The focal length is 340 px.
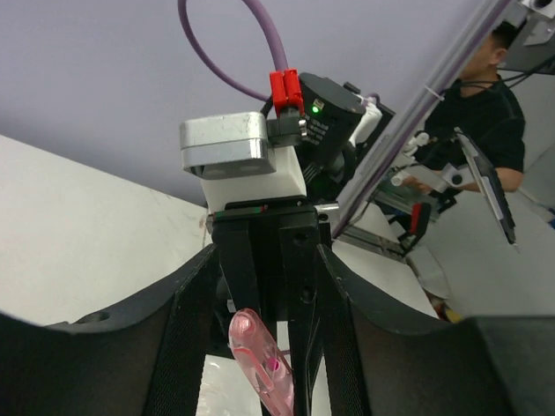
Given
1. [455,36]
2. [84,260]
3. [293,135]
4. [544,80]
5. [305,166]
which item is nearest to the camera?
[293,135]

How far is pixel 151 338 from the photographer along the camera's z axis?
0.070m

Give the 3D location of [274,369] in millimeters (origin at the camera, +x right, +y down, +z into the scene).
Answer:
(-2, 88, 184)

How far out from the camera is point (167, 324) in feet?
0.262

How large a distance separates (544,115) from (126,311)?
312.2 centimetres

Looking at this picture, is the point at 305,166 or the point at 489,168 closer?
the point at 305,166

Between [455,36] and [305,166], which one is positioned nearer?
[305,166]

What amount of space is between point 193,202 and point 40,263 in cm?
35.9

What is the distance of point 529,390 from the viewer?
0.097 feet

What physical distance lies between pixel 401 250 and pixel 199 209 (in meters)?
0.657

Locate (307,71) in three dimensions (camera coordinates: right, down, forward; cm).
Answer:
(5.7, -25.6, 64.6)

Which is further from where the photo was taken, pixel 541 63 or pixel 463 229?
pixel 463 229

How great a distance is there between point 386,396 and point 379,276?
0.856m

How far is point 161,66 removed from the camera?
2.056ft

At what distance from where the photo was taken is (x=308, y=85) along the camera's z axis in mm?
234

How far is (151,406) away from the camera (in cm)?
7.3

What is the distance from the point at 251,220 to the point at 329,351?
10.2cm

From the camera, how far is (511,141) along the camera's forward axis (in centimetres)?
122.7

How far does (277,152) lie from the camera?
18.4 centimetres

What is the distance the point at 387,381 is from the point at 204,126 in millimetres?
133

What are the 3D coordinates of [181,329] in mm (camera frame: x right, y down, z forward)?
(-25, 32, 90)

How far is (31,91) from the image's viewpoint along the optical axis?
2.066ft

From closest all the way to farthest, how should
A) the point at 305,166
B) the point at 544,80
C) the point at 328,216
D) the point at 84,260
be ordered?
the point at 328,216
the point at 305,166
the point at 84,260
the point at 544,80
